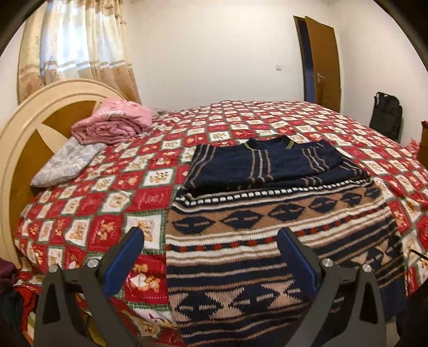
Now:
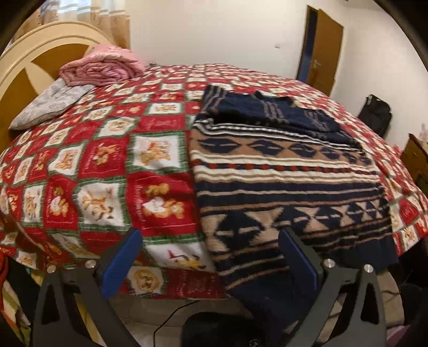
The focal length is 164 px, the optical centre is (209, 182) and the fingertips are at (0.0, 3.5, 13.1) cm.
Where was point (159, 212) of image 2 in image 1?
[141, 286]
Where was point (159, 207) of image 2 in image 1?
[141, 282]
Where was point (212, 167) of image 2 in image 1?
[181, 250]
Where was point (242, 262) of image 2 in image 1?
[203, 329]
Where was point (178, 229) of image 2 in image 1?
[153, 301]
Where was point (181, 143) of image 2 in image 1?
[162, 223]
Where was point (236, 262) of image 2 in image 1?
[197, 329]
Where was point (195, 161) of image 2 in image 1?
[167, 246]
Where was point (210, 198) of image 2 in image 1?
[176, 280]
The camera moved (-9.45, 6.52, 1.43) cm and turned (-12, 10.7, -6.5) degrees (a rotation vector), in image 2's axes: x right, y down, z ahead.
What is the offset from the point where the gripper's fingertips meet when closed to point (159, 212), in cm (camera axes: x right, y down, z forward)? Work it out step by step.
Same point in image 1: (141, 286)
Lens distortion: too large to triangulate
Depth by eye ≈ 18.3 cm
Right of the camera ≈ -5.8 cm
Down from the camera ≈ 3.6 cm
From the fingertips = (right, down, depth) − fingertips = (-5.8, 3.6, 18.3) − (0.0, 3.5, 13.1) = (-5.8, 0.1, 5.2) cm
Would the fingertips close on that exact spot? no
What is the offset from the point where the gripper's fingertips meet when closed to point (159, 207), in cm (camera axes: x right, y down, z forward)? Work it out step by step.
Same point in image 1: (141, 282)
Lens distortion: too large to triangulate
Depth by eye ≈ 18.7 cm
Right of the camera ≈ -5.9 cm
Down from the camera ≈ 3.0 cm
From the fingertips = (right, down, depth) − fingertips = (-5.9, 3.0, 18.7) − (0.0, 3.5, 13.1) = (-5.9, -0.5, 5.6) cm
Would the fingertips close on that exact spot? no
